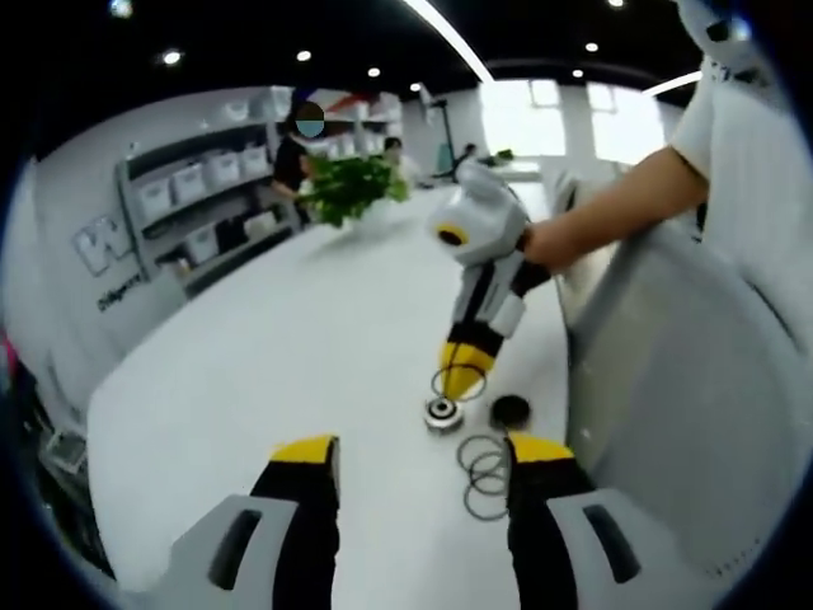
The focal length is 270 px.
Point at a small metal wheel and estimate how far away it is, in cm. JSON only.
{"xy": [441, 413], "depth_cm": 25.2}
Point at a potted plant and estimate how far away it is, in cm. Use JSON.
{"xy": [346, 184], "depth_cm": 75.6}
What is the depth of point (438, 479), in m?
0.209
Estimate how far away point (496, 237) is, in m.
0.199
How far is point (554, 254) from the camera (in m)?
0.238
